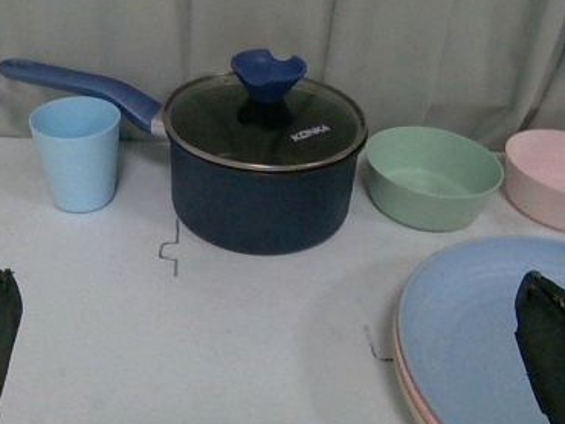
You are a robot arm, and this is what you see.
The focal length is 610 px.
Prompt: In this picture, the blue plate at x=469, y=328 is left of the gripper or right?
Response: right

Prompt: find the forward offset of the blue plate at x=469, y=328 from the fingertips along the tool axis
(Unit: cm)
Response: 22.3 centimeters

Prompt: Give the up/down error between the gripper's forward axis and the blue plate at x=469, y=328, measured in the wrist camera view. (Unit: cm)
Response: down 24.9 centimeters

